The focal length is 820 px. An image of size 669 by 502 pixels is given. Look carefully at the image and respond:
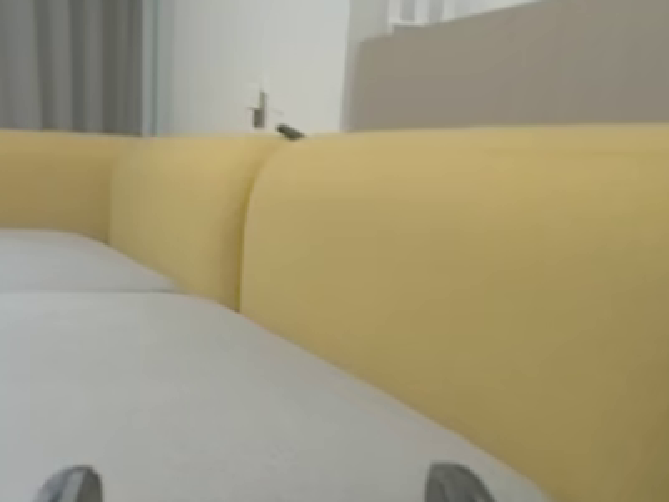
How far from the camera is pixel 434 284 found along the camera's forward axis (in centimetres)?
103.8

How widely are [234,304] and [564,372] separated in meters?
0.992

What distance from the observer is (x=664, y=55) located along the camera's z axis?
117.8cm

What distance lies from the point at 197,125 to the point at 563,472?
2.303m

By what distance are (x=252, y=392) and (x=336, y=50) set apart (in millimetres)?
1274

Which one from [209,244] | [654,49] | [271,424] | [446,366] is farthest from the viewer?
[209,244]

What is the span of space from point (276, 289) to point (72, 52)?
7.945 ft

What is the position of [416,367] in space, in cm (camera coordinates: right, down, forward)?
(10.5, 15.0, 105.2)

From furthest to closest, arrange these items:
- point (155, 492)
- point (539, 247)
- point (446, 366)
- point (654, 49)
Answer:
point (654, 49) → point (446, 366) → point (539, 247) → point (155, 492)

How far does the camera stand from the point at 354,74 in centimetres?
195.4

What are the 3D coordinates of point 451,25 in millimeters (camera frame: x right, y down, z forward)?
(209, -400, 1629)

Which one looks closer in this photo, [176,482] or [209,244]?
[176,482]

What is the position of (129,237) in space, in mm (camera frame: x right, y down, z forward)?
(-607, -40, 2440)

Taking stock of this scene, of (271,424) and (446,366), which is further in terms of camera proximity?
(446,366)

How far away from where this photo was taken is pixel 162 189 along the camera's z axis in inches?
83.50

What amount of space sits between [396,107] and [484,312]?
91.3 centimetres

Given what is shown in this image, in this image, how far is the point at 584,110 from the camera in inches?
51.10

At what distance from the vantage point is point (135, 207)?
238.0 cm

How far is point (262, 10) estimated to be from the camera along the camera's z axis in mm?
2392

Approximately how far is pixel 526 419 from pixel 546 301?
12.4cm

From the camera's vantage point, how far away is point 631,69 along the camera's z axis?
1.228 metres

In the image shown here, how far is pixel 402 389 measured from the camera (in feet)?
3.532

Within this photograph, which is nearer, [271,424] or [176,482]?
[176,482]
